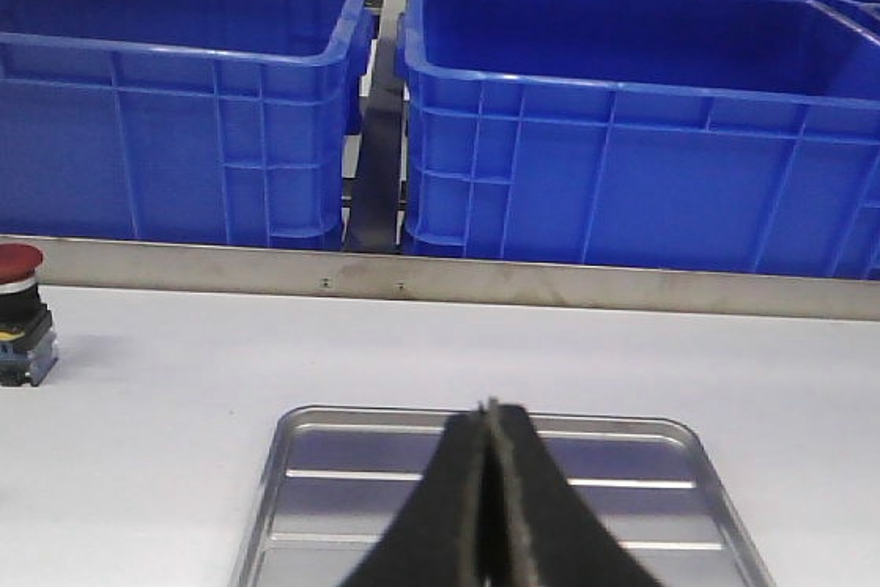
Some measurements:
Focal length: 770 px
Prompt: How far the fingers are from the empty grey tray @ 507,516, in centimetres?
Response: 3.2 cm

